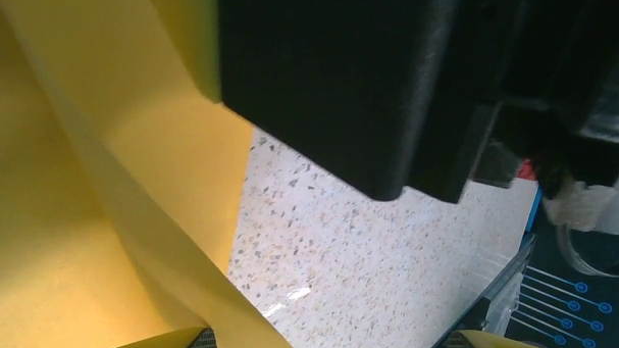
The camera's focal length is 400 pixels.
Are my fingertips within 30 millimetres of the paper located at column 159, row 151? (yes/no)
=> no
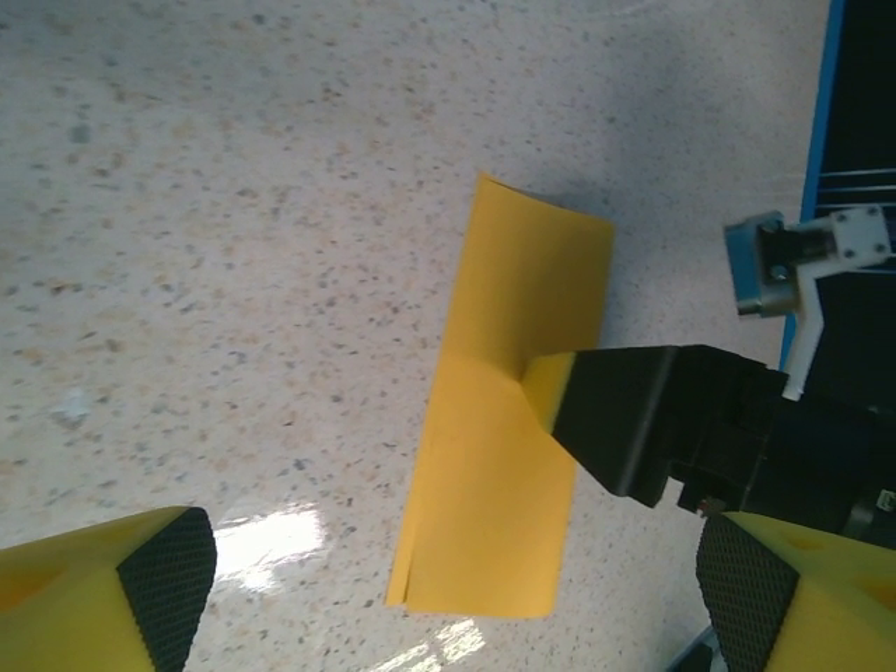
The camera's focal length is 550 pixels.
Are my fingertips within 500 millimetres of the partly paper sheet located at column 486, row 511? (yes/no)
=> yes
